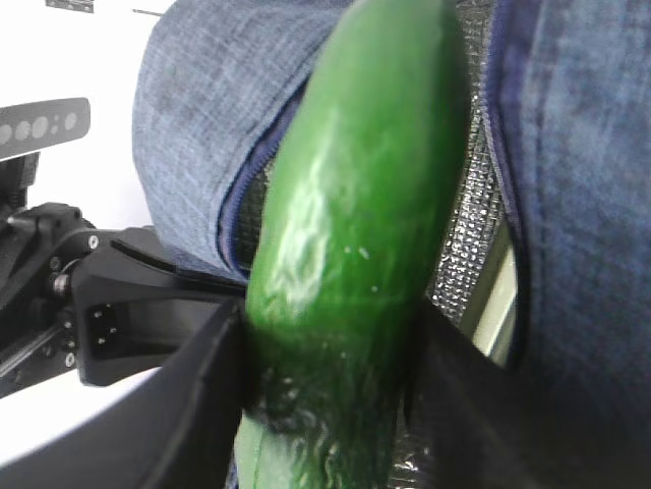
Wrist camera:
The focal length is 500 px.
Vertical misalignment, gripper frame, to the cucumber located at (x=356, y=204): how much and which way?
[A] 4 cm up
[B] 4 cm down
A

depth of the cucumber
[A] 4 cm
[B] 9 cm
B

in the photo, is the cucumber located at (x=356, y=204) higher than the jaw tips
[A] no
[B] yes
B

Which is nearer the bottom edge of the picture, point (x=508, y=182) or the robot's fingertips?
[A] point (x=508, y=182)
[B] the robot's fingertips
B

